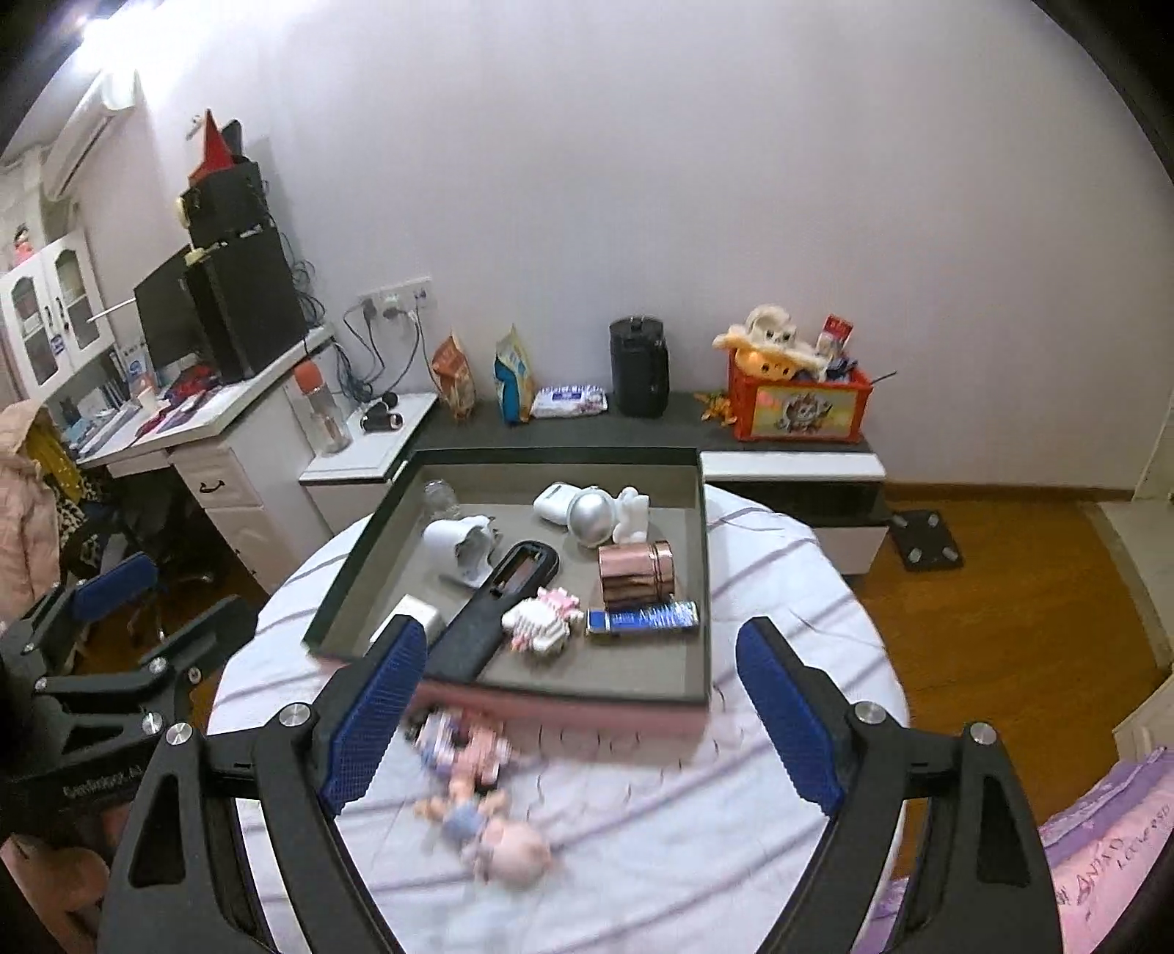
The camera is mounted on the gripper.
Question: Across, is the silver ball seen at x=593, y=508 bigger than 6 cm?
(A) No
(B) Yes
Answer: (A)

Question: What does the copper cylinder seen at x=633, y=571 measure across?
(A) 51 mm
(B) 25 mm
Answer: (A)

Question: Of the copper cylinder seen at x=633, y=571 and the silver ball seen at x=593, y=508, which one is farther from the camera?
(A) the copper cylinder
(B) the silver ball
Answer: (B)

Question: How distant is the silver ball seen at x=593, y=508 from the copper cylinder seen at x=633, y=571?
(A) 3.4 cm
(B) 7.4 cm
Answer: (B)

